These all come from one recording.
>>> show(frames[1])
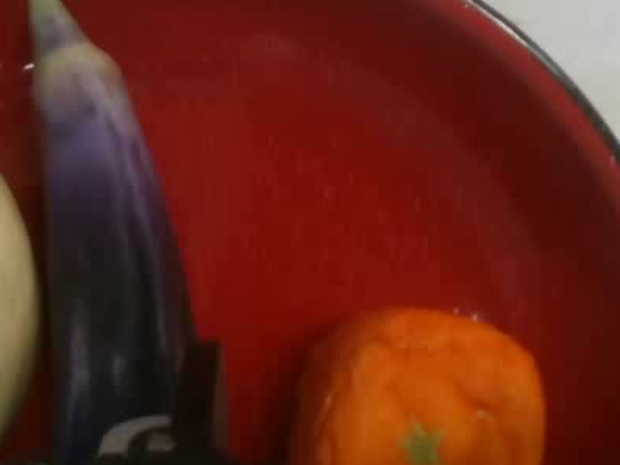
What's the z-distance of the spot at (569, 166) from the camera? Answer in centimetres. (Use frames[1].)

23

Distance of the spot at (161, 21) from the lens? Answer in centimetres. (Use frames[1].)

25

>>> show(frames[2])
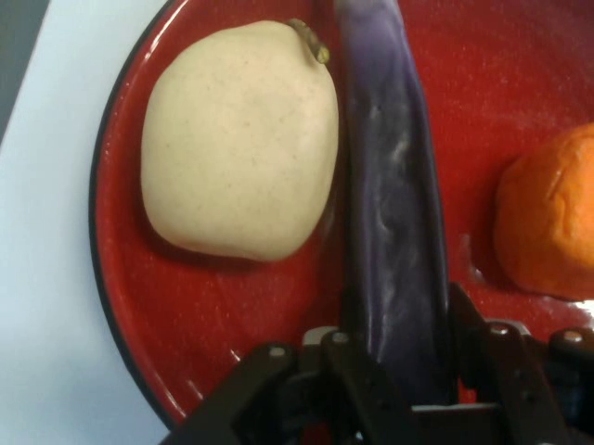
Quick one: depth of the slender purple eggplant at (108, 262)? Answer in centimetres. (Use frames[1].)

22

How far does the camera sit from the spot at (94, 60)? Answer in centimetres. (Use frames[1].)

23

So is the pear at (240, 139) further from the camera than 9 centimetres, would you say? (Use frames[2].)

yes

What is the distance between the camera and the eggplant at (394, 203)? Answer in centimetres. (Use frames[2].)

17

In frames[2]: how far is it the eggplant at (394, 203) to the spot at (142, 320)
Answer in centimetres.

10

